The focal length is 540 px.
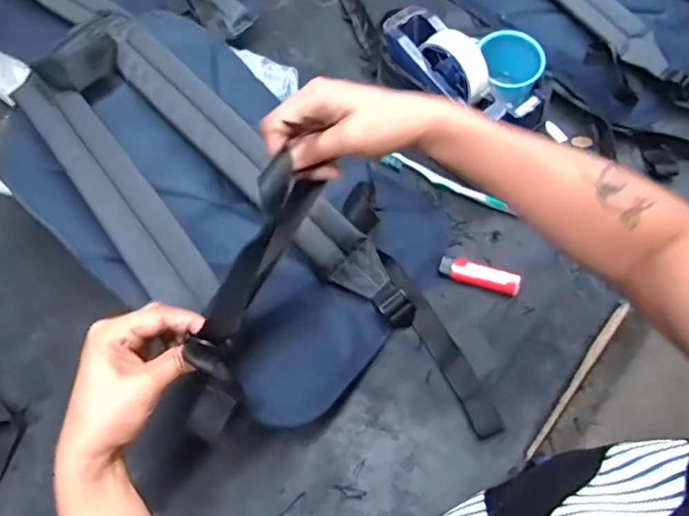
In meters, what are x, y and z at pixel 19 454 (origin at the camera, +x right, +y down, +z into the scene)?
(-0.300, 0.181, 0.494)

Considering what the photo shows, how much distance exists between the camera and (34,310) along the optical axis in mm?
563

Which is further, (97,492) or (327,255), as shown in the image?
(327,255)

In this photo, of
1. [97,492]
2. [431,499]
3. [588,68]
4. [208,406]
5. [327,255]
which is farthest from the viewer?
[588,68]

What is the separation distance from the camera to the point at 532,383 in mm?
522

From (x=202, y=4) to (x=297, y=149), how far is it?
0.39 m

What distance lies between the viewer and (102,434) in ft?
1.11

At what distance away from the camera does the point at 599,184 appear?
37.7cm

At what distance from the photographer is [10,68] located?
2.113 feet

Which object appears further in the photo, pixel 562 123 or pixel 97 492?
pixel 562 123

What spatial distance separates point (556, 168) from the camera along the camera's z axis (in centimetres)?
37.5

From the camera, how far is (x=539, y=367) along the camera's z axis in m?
0.53

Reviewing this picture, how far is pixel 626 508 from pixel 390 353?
282 millimetres

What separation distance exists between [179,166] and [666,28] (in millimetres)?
611

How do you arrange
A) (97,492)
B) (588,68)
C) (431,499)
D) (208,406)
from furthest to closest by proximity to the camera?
(588,68)
(431,499)
(208,406)
(97,492)

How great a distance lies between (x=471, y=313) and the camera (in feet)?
1.81

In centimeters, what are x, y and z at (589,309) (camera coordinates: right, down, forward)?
(24.5, 5.2, 55.0)

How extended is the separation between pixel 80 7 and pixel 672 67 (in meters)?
0.71

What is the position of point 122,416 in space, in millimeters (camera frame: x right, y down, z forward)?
(-142, 101, 344)

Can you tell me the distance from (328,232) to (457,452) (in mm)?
239

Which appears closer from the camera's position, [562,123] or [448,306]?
[448,306]

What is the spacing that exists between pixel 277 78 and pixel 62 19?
0.863 feet

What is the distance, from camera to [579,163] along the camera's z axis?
1.250 ft
